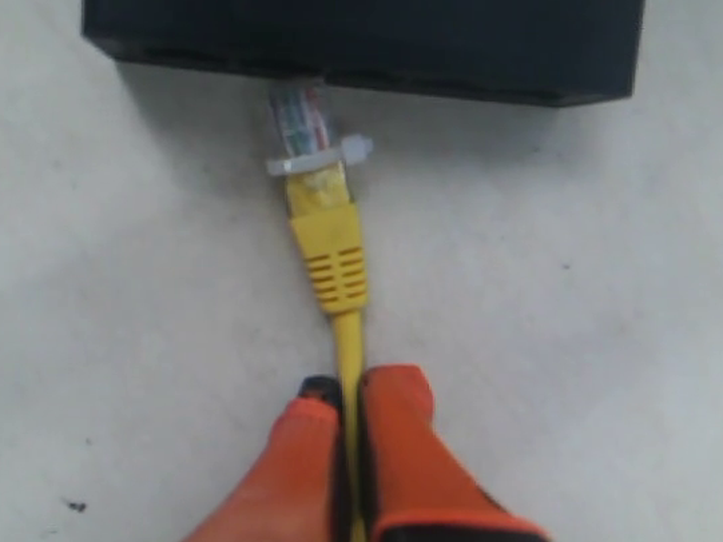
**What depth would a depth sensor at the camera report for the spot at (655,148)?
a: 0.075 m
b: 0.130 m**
b

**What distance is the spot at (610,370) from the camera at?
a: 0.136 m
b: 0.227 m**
a

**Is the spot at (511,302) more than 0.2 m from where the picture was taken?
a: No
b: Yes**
a

